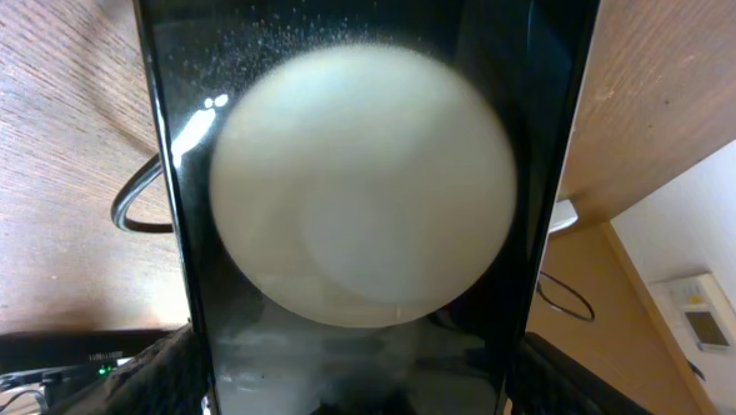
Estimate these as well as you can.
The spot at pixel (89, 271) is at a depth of 25.6 centimetres.
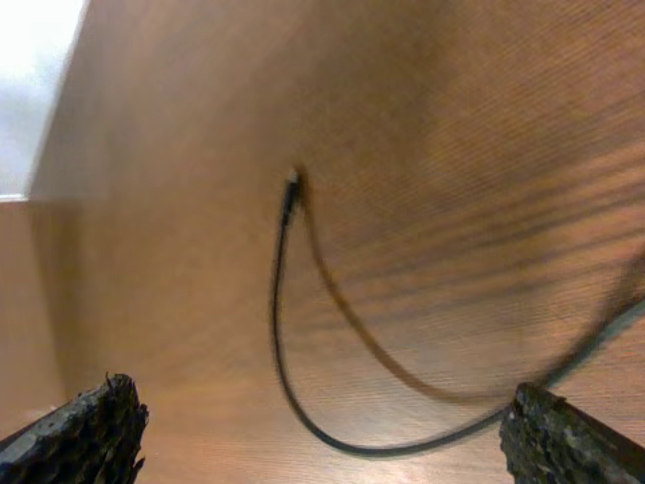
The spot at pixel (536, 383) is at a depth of 16.2 centimetres.
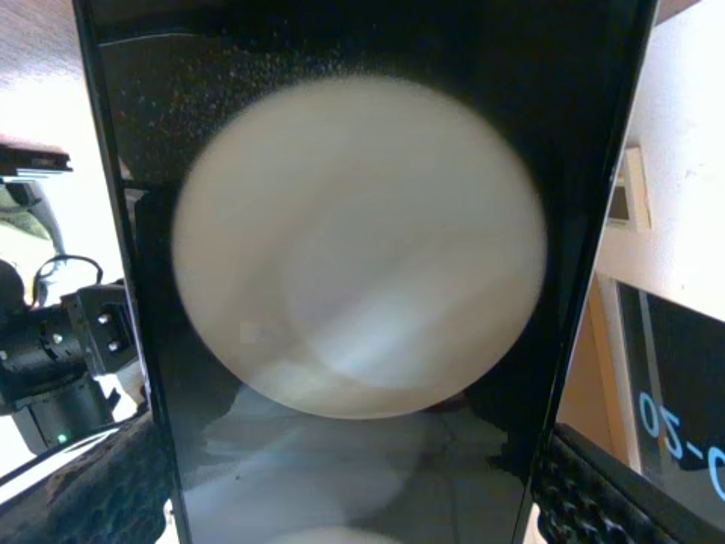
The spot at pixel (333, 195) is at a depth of 7.4 centimetres.
